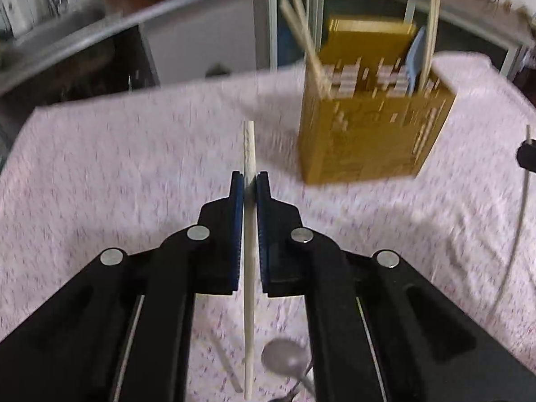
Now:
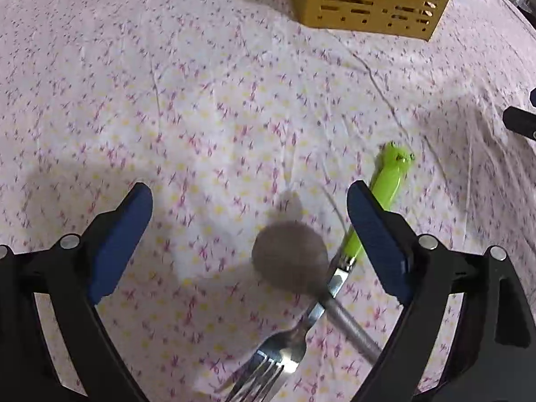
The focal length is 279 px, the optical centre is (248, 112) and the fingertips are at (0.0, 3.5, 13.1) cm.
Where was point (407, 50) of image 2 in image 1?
[393, 195]
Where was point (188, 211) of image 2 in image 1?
[222, 331]
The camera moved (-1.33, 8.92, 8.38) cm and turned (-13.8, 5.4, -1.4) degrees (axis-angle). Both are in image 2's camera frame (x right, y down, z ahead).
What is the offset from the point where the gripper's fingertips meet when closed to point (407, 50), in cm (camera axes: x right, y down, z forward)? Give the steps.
Same point in image 1: (393, 195)
Lens distortion: too large to triangulate
Estimated depth ≈ 23.3 cm
Right of the camera ≈ 15.4 cm
Down from the camera ≈ -6.1 cm
From the fingertips = (right, down, depth) - fingertips = (15.4, -6.1, 23.3) - (0.0, 3.5, 13.1) = (15.4, -9.6, 10.2) cm
Is that point where the fingertips would close? no
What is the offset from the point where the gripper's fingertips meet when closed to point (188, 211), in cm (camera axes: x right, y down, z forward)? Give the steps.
Same point in image 1: (222, 331)
Lens distortion: too large to triangulate
Estimated depth ≈ 14.4 cm
Right of the camera ≈ -3.3 cm
Down from the camera ≈ 5.5 cm
From the fingertips = (right, down, depth) - fingertips = (-3.3, 5.5, 14.4) - (0.0, 3.5, 13.1) = (-3.3, 2.0, 1.3) cm
Is that point where the fingertips would close? no
